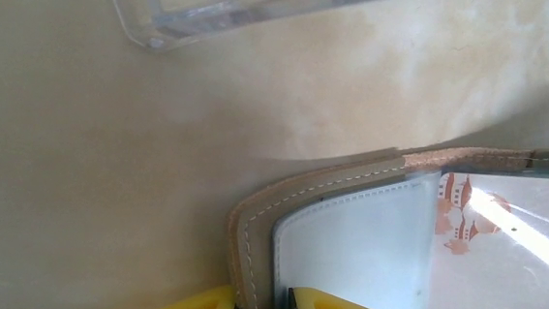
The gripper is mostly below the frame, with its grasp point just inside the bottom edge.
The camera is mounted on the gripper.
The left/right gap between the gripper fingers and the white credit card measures 67mm right.
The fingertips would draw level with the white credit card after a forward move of 17mm.
